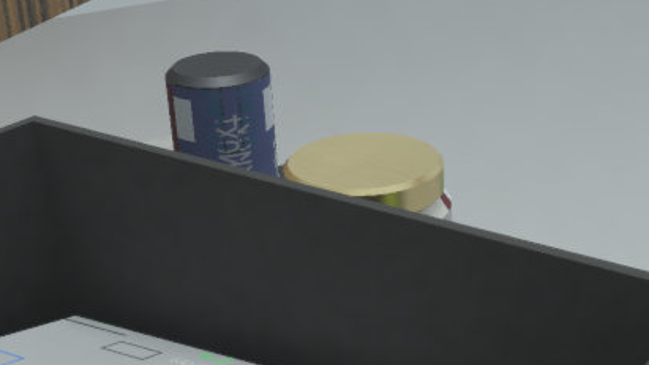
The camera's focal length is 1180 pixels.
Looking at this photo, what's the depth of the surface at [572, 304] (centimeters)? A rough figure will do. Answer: 31 cm.
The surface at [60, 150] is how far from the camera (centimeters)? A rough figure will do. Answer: 43 cm.
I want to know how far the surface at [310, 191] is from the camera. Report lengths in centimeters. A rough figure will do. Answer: 36 cm.
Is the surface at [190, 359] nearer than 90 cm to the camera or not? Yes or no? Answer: Yes.
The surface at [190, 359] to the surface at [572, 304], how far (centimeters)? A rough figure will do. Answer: 14 cm.
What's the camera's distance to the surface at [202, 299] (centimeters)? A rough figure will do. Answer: 40 cm.
